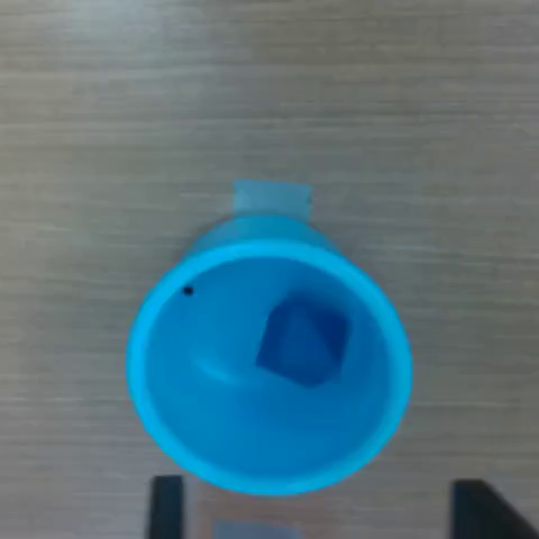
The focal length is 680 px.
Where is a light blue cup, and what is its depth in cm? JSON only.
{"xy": [271, 362], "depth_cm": 30.2}
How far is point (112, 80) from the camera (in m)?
0.29
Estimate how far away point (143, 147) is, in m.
0.29
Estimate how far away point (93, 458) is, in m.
0.35
